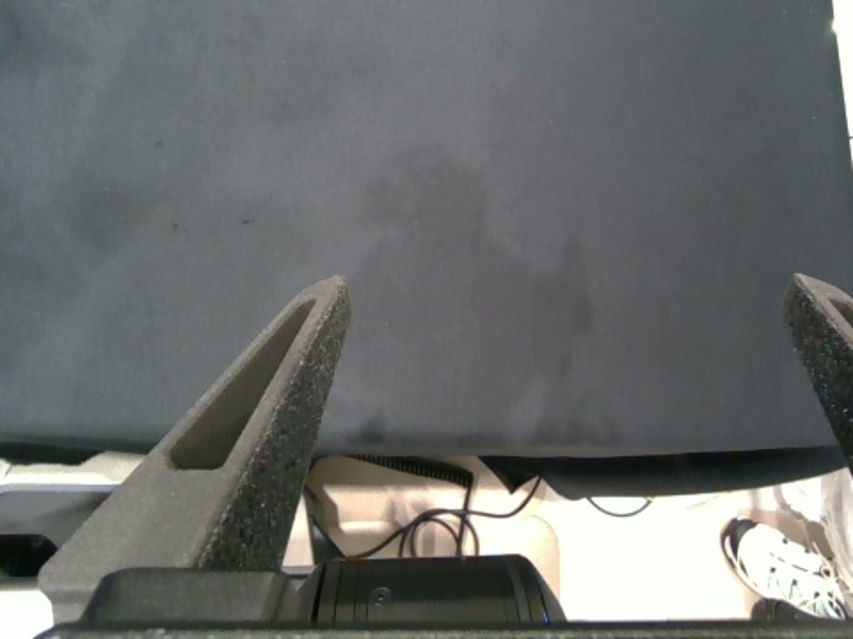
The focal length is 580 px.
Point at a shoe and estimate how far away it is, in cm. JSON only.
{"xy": [784, 570], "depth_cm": 108.3}
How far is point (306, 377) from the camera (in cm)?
10.0
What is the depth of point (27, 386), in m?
0.26
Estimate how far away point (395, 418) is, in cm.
28.7
